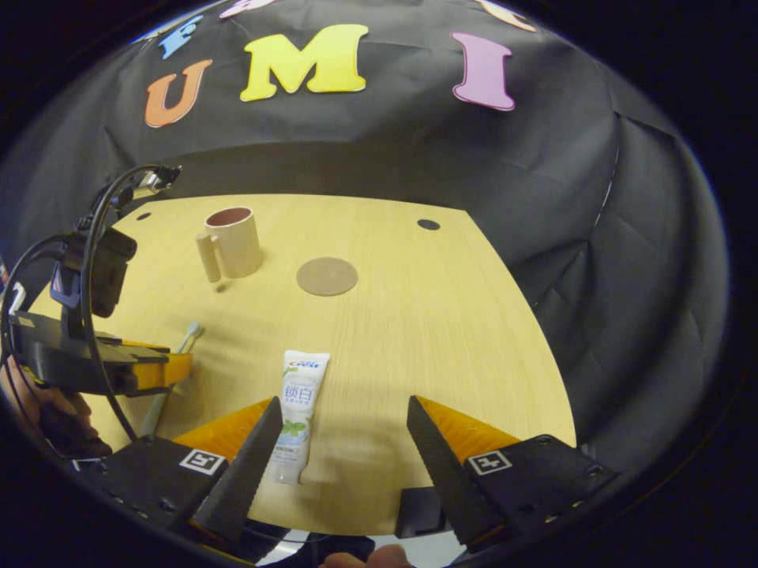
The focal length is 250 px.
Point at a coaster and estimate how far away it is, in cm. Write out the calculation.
Location: (325, 277)
Endpoints: (296, 276), (357, 276)
Apparent span = 357 - 296 = 61 px
Physical span: about 8.9 cm
Distance from the camera = focal length * physical span / apparent span = 250 * 8.9 / 61 = 36.5 cm
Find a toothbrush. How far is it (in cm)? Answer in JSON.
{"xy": [195, 330], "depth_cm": 26.7}
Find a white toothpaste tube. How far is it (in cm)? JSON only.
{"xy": [304, 368], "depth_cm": 23.2}
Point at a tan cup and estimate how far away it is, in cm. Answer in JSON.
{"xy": [227, 241], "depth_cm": 31.2}
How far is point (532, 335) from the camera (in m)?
0.29
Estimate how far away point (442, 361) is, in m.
0.26
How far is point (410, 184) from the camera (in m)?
0.60
